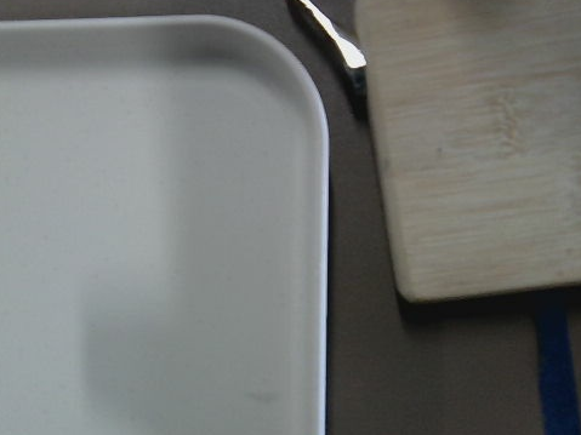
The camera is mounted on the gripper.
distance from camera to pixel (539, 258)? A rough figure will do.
The camera is 146 millimeters from pixel (539, 258).

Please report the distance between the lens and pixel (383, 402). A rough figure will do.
That's 166 millimeters.

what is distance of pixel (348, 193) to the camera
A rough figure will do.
The camera is 165 millimeters from pixel (348, 193).

